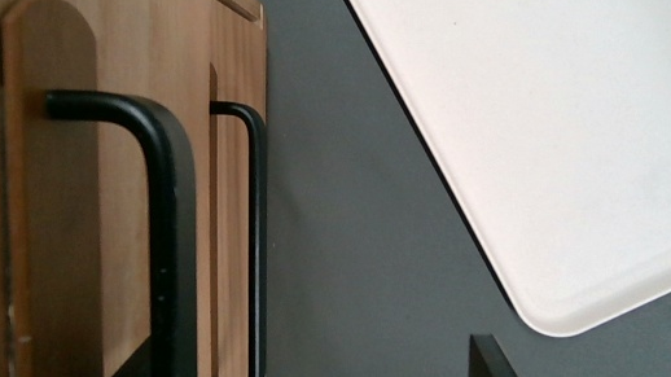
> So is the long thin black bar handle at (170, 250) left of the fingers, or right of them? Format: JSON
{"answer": "left"}
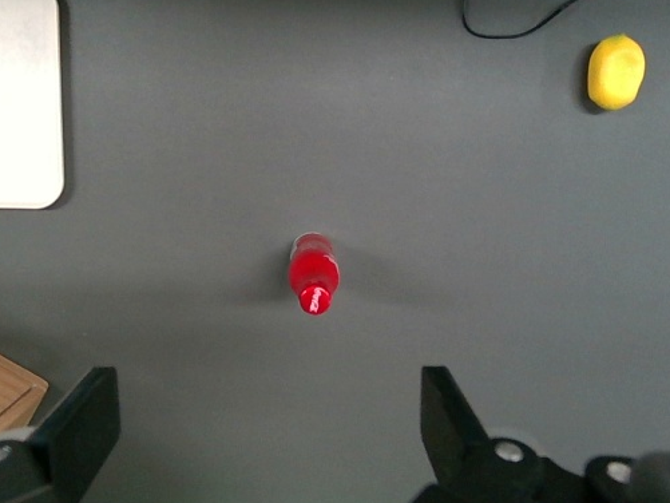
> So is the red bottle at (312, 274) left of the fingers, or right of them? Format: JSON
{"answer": "right"}
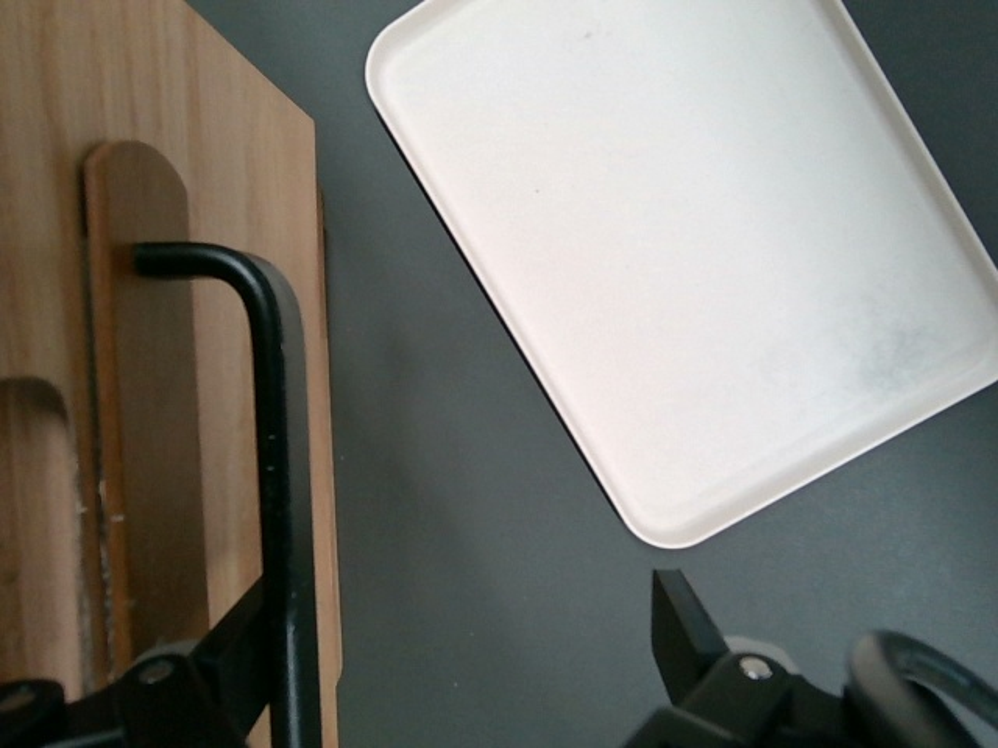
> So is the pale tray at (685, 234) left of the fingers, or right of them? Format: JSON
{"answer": "right"}
